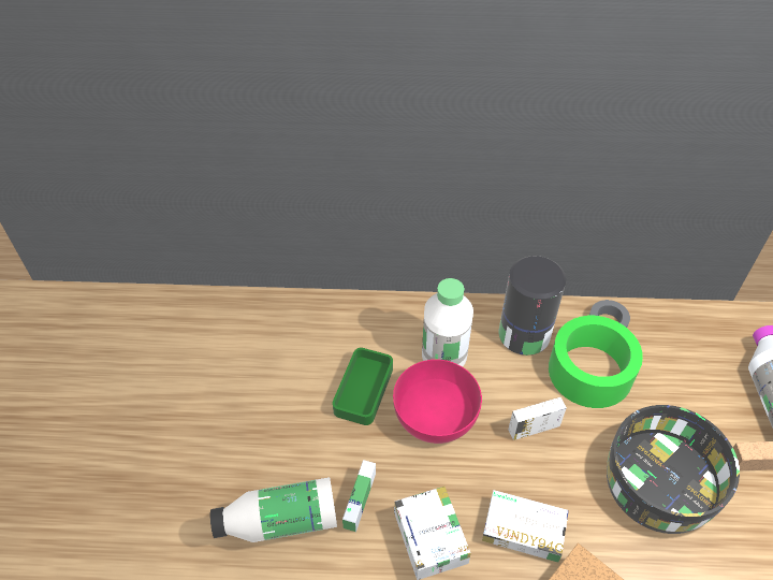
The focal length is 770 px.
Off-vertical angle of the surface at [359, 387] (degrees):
90°
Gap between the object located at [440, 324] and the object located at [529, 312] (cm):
5 centimeters
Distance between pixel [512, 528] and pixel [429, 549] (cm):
9 centimeters
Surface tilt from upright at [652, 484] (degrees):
90°
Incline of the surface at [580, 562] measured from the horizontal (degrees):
0°
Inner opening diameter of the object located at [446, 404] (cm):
10 centimeters
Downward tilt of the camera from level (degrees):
51°
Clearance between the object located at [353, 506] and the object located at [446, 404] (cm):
5 centimeters
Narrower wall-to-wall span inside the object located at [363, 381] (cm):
4 centimeters
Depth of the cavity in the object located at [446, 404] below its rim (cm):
3 centimeters
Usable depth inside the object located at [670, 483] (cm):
5 centimeters
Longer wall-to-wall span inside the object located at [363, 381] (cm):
9 centimeters
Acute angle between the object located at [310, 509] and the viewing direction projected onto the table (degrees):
79°
